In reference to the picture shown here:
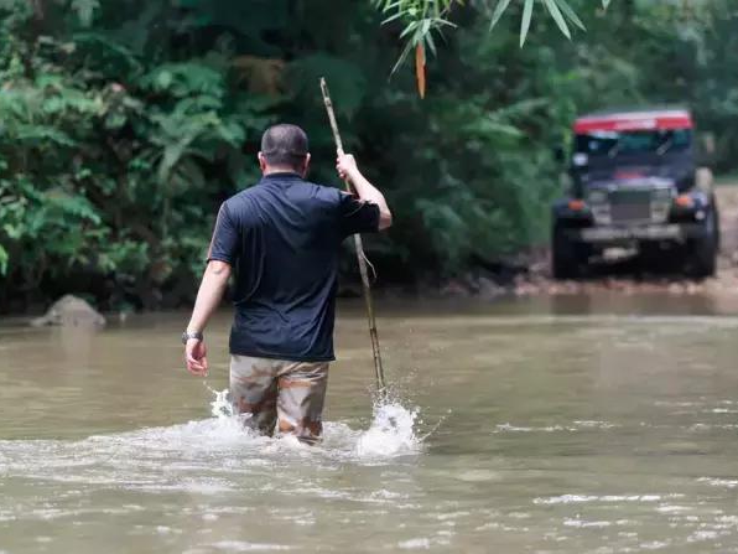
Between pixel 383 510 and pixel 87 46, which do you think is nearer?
pixel 383 510

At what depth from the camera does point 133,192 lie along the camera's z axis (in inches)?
805

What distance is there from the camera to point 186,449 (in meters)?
8.71

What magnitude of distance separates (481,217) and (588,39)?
1101 cm

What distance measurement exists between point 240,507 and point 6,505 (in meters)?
0.97

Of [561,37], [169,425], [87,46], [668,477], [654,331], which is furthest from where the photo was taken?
[561,37]

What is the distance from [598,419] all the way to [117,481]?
3.69 meters

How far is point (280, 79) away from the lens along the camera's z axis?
21329 millimetres

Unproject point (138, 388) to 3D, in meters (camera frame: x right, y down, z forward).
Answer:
(-1.67, 0.80, 12.04)

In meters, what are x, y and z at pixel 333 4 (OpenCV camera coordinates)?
(-0.48, -3.67, 22.47)

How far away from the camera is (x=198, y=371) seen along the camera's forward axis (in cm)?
821

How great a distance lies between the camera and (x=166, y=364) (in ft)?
45.0

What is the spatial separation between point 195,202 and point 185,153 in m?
1.10

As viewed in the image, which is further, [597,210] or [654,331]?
[597,210]

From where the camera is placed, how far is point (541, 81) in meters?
29.9

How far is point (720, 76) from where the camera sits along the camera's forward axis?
4193 centimetres

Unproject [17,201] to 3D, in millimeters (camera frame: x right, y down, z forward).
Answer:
(-4038, -869, 19191)

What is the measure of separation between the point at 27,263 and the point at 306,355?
12.0 metres

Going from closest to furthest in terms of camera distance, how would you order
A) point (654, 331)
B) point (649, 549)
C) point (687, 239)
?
point (649, 549), point (654, 331), point (687, 239)

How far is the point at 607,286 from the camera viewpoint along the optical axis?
82.5 feet

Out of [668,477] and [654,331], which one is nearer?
[668,477]

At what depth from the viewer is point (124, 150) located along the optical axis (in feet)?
68.2

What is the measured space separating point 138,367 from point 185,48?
9.13 m
